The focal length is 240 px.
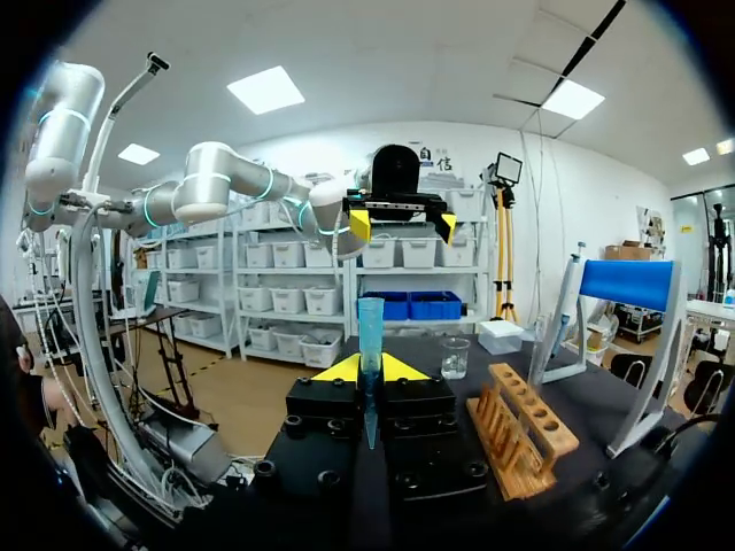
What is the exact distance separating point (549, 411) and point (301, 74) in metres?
2.44

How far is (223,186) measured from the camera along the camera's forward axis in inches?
18.04

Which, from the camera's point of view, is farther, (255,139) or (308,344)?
(255,139)

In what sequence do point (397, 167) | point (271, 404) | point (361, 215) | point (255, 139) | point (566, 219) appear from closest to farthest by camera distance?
point (361, 215)
point (397, 167)
point (271, 404)
point (566, 219)
point (255, 139)

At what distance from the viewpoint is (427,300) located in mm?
2181

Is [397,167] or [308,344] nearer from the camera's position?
[397,167]

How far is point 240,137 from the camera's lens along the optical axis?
8.049 feet

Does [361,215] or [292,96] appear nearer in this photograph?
[361,215]

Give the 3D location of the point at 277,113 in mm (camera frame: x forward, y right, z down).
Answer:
(2109, -1040, -1694)

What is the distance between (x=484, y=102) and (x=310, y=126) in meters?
1.99

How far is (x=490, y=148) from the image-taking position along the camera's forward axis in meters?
2.32

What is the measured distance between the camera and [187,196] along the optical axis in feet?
1.31

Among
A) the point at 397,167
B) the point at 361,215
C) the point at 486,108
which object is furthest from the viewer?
the point at 486,108

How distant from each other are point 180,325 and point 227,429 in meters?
2.01

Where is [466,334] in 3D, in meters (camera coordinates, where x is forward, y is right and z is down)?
(0.791, 0.334, 0.236)

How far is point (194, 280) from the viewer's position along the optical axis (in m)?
2.60

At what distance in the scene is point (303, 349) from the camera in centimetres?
191.7

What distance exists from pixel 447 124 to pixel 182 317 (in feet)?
13.17

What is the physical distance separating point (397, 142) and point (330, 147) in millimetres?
777

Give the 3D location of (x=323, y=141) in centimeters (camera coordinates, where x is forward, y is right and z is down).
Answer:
(253.7, -57.8, -148.3)

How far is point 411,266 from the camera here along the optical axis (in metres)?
1.88

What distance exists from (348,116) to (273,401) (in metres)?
2.84

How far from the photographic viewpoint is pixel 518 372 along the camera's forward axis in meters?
0.46
